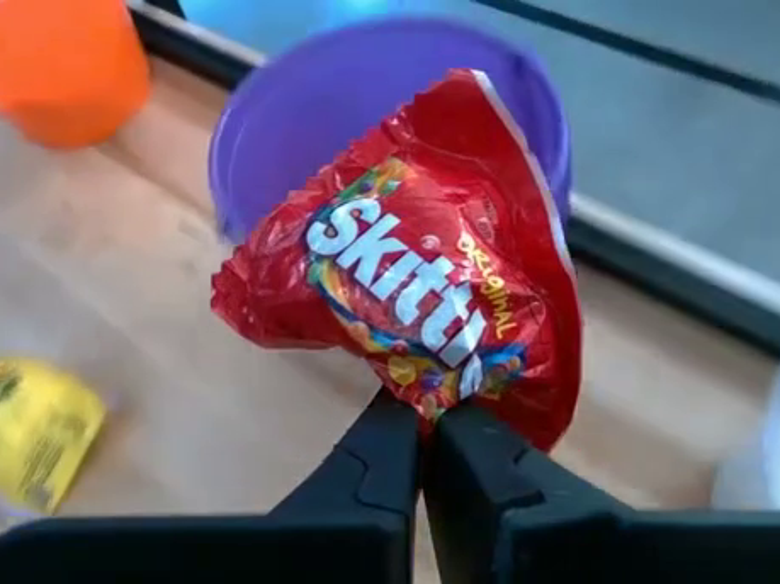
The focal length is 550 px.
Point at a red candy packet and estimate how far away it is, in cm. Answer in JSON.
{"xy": [403, 263], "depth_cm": 9.7}
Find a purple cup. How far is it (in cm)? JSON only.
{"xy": [323, 92], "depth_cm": 27.0}
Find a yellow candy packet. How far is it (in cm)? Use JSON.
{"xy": [22, 432], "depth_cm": 28.5}
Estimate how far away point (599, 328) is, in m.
0.30
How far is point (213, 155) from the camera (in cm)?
22.8
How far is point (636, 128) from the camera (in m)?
1.45
